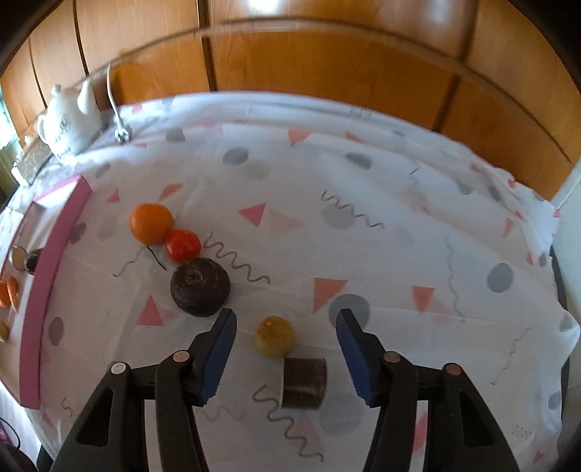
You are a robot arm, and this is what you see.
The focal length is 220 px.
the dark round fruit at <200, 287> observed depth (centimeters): 13.9
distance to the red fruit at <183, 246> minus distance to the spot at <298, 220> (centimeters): -3.8
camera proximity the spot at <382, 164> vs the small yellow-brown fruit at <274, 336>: small yellow-brown fruit at <274, 336>
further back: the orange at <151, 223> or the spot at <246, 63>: spot at <246, 63>
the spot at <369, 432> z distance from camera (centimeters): 10.6
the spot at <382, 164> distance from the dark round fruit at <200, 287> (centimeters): 21.4
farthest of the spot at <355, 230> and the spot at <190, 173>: spot at <190, 173>
